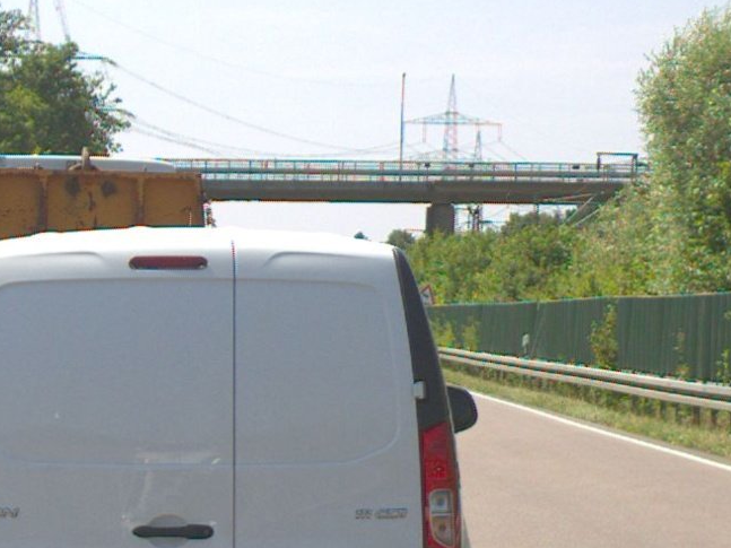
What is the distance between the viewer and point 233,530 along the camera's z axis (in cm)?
1129

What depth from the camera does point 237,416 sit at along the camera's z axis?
11.3m

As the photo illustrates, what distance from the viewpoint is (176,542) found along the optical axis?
444 inches

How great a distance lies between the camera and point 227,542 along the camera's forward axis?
11194 mm

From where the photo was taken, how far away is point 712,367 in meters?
56.5
